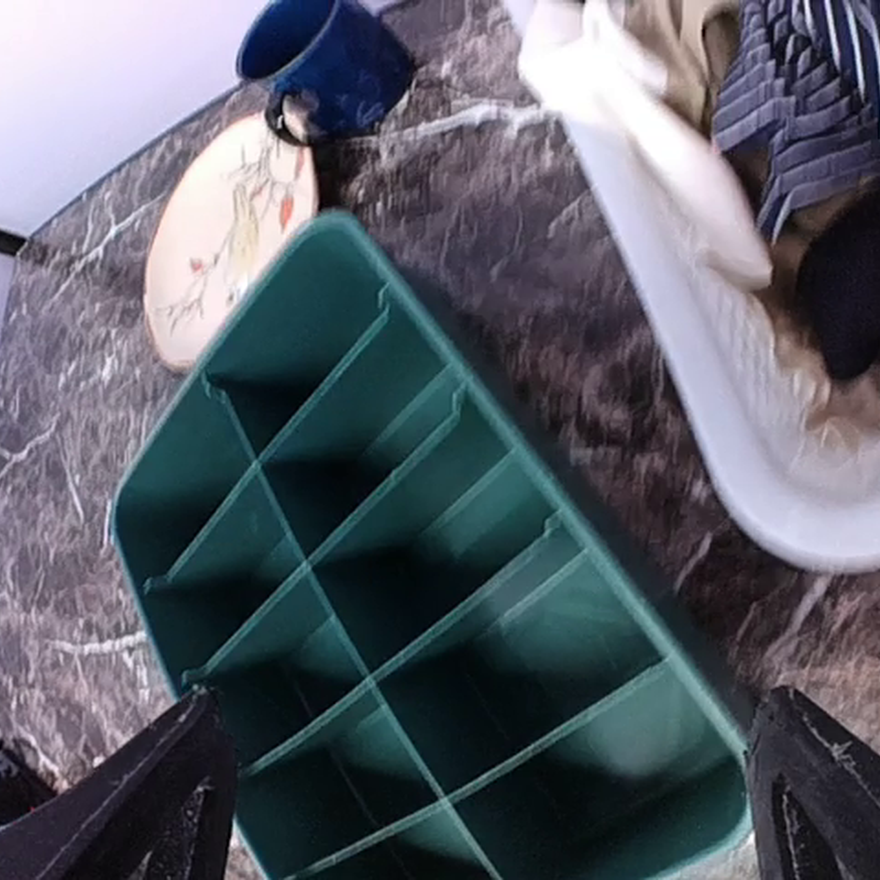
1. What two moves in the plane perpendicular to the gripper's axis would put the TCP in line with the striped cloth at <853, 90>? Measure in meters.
0.106 m to the right, 0.118 m up
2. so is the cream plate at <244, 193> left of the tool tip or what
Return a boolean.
true
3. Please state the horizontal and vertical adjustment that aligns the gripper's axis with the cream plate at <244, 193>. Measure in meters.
0.185 m to the left, 0.072 m up
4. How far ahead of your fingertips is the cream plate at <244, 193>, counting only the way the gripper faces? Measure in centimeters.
40.0 cm
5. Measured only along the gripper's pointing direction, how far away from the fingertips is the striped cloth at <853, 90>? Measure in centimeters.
11.0 cm
